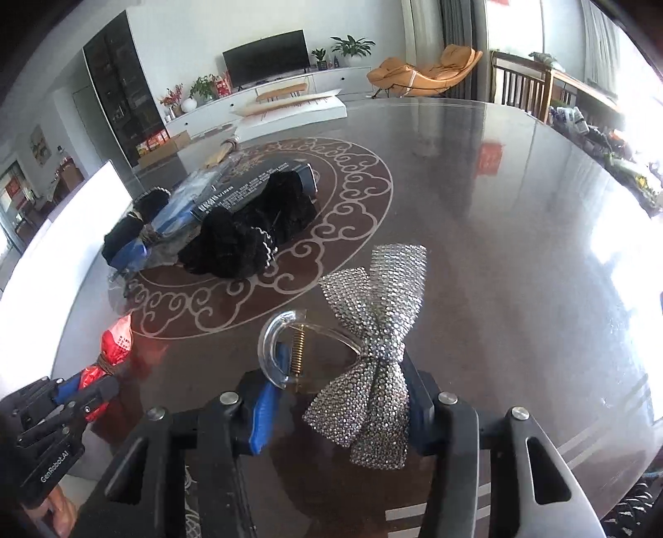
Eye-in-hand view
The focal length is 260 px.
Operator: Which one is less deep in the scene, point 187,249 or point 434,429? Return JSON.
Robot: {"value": "point 434,429"}
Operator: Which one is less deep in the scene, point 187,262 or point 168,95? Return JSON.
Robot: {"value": "point 187,262"}
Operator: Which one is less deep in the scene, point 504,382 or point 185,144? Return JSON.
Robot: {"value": "point 504,382"}
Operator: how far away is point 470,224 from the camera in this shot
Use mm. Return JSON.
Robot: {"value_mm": 186}
